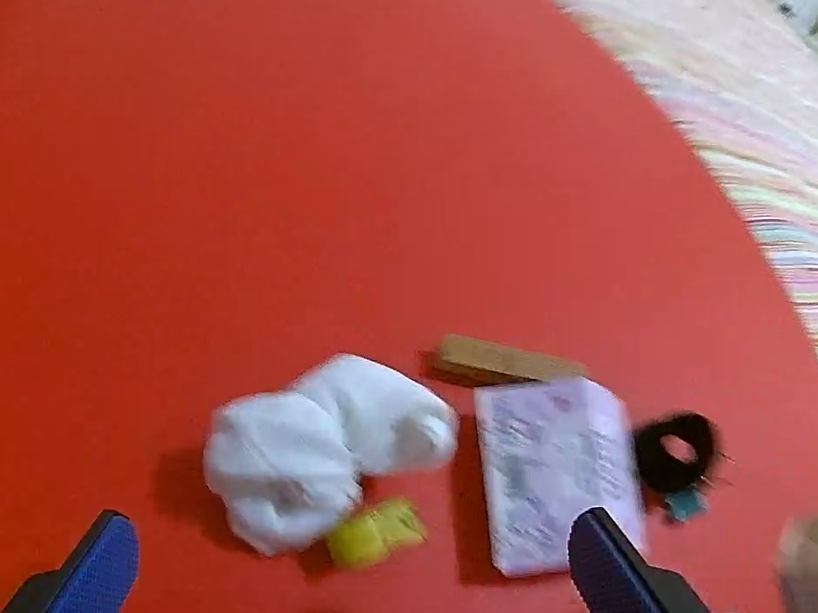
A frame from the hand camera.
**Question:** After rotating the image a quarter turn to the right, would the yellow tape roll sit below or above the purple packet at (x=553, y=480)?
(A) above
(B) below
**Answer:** (A)

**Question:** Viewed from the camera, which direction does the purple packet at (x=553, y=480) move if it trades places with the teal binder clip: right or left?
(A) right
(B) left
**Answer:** (A)

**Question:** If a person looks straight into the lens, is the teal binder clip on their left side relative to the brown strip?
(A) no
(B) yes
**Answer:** (B)

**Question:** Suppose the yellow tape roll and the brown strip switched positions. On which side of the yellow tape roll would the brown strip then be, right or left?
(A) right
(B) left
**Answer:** (B)

